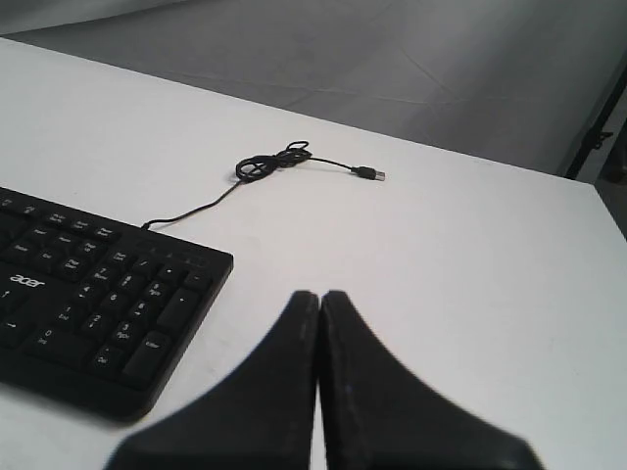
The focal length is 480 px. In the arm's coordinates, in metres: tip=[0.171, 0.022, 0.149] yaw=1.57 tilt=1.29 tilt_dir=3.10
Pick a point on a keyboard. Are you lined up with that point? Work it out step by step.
Keyboard: pixel (89, 305)
Spot straight below the gripper: below the picture
Gap right in the picture ≈ -0.111 m
Gap up in the picture ≈ 0.123 m
Picture right, in the arm's axes = (cos(yaw), sin(yaw)) = (cos(1.57), sin(1.57)) = (0.001, 1.000)
Picture up, in the arm's axes = (-sin(yaw), cos(yaw)) = (-1.000, 0.001)
Move = gap right * picture right + gap up * picture up = -0.111 * (0.001, 1.000) + 0.123 * (-1.000, 0.001) = (-0.123, -0.111) m
Target = tip + move = (0.171, 0.022) + (-0.123, -0.111) = (0.048, -0.089) m
Length of the move = sqrt((-0.123)^2 + (-0.111)^2) = 0.166 m
Lined up (within 0.02 m)? 0.166 >= 0.02, so no
